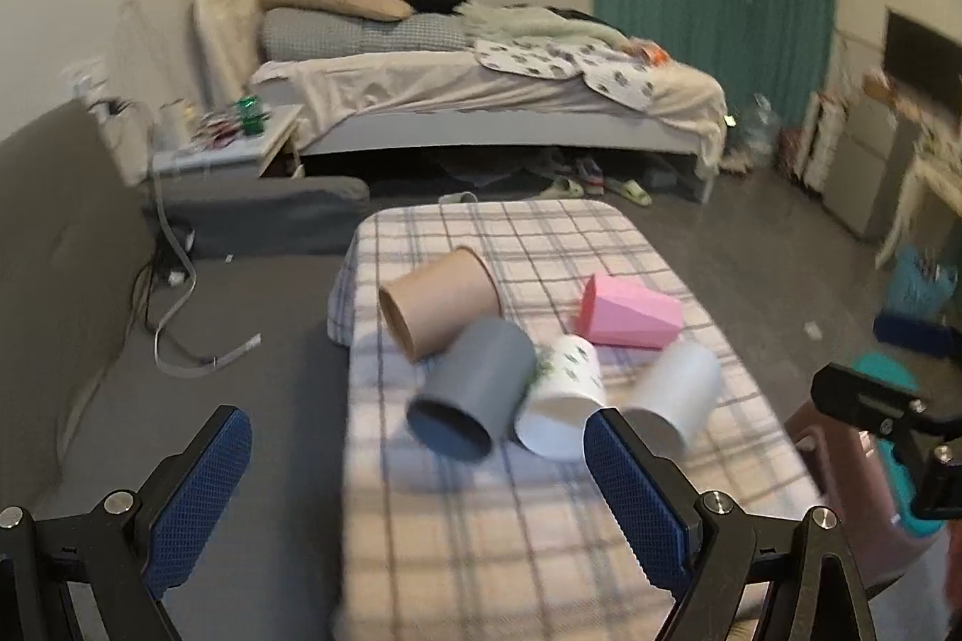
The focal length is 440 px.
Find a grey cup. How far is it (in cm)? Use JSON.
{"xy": [466, 405], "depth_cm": 27.7}
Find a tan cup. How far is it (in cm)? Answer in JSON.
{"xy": [426, 305], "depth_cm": 35.9}
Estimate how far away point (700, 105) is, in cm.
144.3
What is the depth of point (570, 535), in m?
0.256
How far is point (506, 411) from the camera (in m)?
0.289
